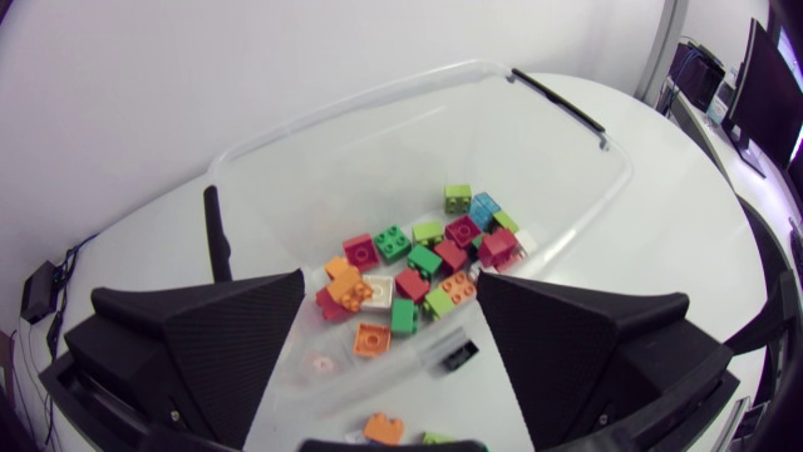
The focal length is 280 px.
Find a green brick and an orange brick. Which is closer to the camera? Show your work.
Green brick: pixel (392, 242), depth ≈ 31.1 cm
Orange brick: pixel (383, 431), depth ≈ 18.5 cm
Comparison: 18.5 < 31.1
Closer: orange brick
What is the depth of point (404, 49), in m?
0.46
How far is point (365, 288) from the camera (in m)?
0.27
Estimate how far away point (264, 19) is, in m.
0.32
